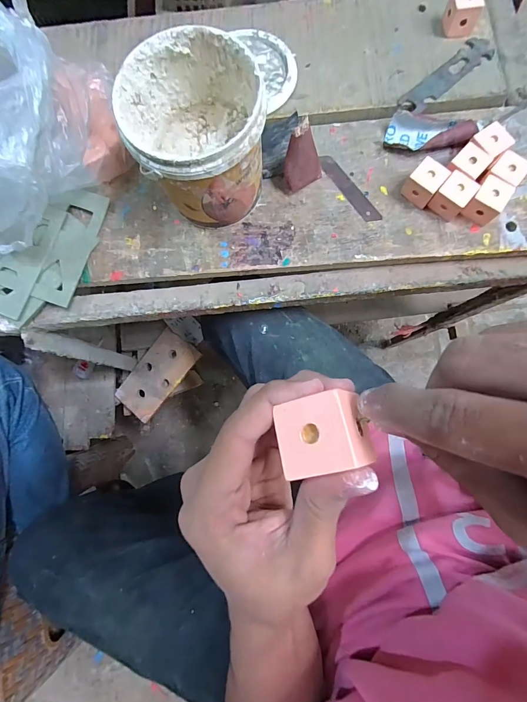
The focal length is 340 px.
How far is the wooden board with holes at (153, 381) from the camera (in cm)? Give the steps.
Edge pixels: (184, 341), (129, 412)
Actual span ≈ 18.0 cm
Span in the image = √((184 − 129)² + (412 − 341)²) = 90 px
Depth = focal length × actual span ÷ span in the image = 340 × 18.0 ÷ 90 = 68.0 cm
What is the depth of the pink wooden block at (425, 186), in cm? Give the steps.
Edge pixels: (439, 162), (408, 201)
Actual span ≈ 5.3 cm
Span in the image = √((439 − 408)² + (201 − 162)²) = 50 px
Depth = focal length × actual span ÷ span in the image = 340 × 5.3 ÷ 50 = 36.0 cm
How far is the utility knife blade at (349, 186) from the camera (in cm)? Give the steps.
Edge pixels: (320, 156), (375, 221)
Actual span ≈ 9.7 cm
Span in the image = √((375 − 320)² + (221 − 156)²) = 85 px
Depth = focal length × actual span ÷ span in the image = 340 × 9.7 ÷ 85 = 38.8 cm
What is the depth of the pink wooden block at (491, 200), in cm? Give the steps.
Edge pixels: (503, 181), (473, 223)
Actual span ≈ 5.5 cm
Span in the image = √((503 − 473)² + (223 − 181)²) = 52 px
Depth = focal length × actual span ÷ span in the image = 340 × 5.5 ÷ 52 = 36.0 cm
